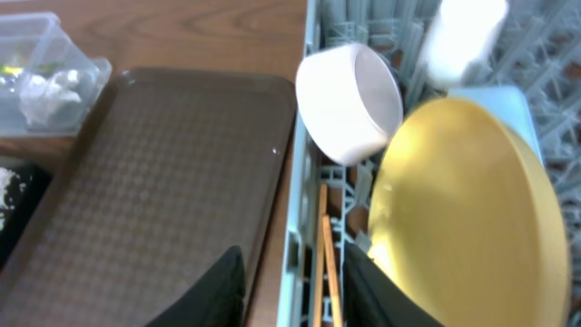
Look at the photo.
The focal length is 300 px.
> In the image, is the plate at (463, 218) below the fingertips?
No.
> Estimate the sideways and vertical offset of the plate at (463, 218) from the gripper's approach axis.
Move the gripper 11.2 cm right and 3.9 cm down.
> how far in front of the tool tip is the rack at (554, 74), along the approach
Roughly 26.5 cm.
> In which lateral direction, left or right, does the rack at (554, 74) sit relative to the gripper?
For the rack at (554, 74), it's right.
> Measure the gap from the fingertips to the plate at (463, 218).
14.5 cm from the fingertips.
